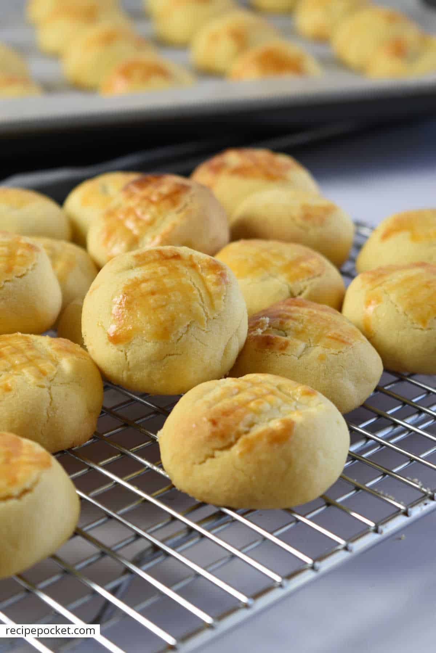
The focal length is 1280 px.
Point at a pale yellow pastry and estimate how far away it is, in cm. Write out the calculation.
Location: (253, 442)
Opposite edges: (159, 442), (349, 443)
Span in the image = sqrt((349 - 159)**2 + (443 - 442)**2) = 190 px
Physical span ~ 4.9 cm
Distance from the camera = focal length * physical span / span in the image = 1280 * 4.9 / 190 = 33.0 cm
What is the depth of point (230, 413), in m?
0.33
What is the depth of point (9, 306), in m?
0.38
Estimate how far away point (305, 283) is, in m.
0.41
